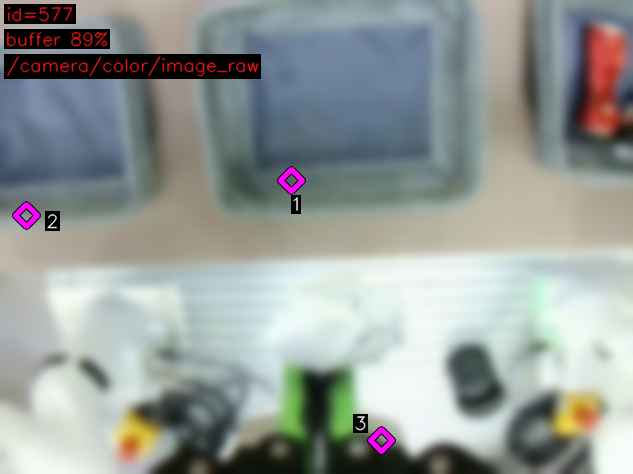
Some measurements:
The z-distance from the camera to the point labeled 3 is 11.4 cm.
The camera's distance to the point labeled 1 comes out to 60.1 cm.
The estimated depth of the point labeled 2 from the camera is 56.7 cm.
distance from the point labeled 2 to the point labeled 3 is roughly 59.2 cm
